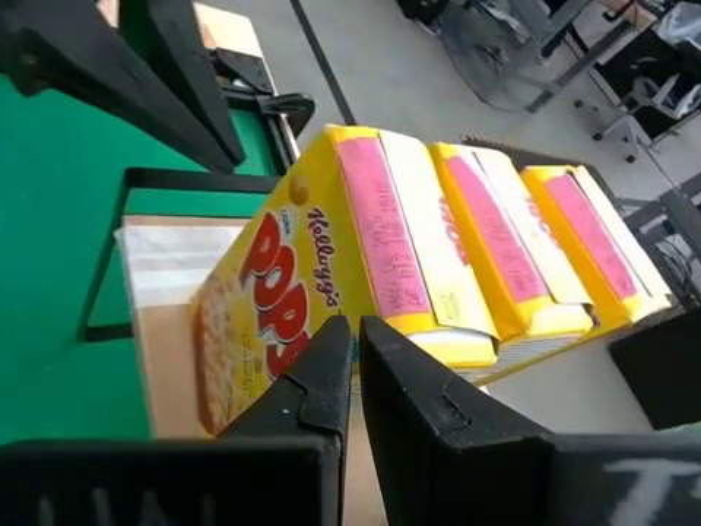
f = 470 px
### What is the distance between the camera and pixel x=666, y=40 in inches? Reply in plain English.
137.6 inches from the camera.

### What is the distance between the camera and pixel x=170, y=417 in inches? Reply in plain English.
7.5 inches from the camera.

### What is the distance between the camera and pixel x=212, y=75 in inches? Reply in plain English.
6.2 inches from the camera.

### What is the distance between the camera and pixel x=165, y=345 in inches? Reply in plain English.
8.1 inches from the camera.

### What is the distance between the camera and pixel x=695, y=105 in inches? Reply in plain English.
133.9 inches from the camera.

### What is the distance between the camera and pixel x=286, y=339 in inches? Reply in plain English.
5.8 inches from the camera.

### Could you estimate how far pixel x=662, y=183 is from the camera in inches? Reply in plain English.
It's roughly 152.1 inches from the lens.

